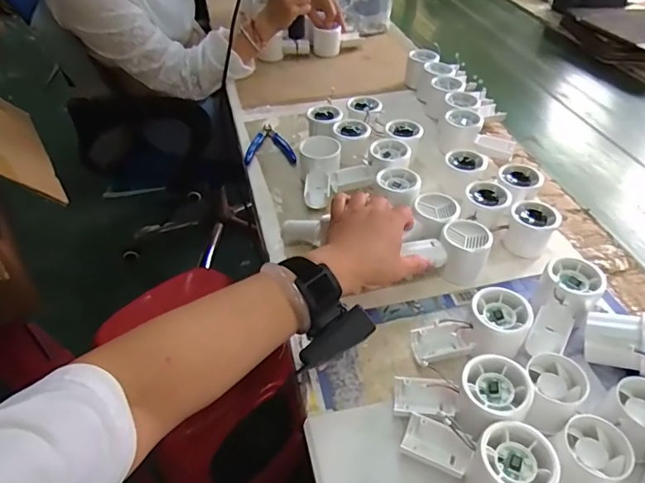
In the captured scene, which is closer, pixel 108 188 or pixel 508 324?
pixel 508 324

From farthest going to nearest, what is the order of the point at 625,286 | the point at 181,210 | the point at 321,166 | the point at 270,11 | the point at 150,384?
the point at 181,210 > the point at 270,11 > the point at 321,166 > the point at 625,286 > the point at 150,384

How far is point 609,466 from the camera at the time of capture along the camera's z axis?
0.371 meters

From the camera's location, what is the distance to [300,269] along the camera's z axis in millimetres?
416

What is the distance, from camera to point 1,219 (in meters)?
0.764

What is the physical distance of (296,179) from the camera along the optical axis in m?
0.702

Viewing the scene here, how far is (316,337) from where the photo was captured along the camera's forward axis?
0.416m

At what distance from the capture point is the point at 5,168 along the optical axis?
695 millimetres

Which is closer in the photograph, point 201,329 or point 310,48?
point 201,329

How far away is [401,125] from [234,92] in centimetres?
37.7

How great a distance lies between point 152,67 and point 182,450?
0.756 metres

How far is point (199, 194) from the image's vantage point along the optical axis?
72.40 inches

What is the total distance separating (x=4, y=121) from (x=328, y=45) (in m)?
0.645

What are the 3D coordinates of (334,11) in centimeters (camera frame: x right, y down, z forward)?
(2.4, -48.4, 99.1)

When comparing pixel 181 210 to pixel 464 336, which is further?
pixel 181 210

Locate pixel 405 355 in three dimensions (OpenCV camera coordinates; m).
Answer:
(0.085, 0.117, 0.484)

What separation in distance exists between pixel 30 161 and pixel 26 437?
666 mm

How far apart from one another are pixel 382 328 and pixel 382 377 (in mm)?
59

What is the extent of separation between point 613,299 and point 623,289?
35 mm

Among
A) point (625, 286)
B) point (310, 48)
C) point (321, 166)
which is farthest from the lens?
point (310, 48)

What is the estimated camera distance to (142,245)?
5.161ft

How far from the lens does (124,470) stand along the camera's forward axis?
299mm

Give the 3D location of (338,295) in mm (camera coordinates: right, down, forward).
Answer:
(14, 48, 421)
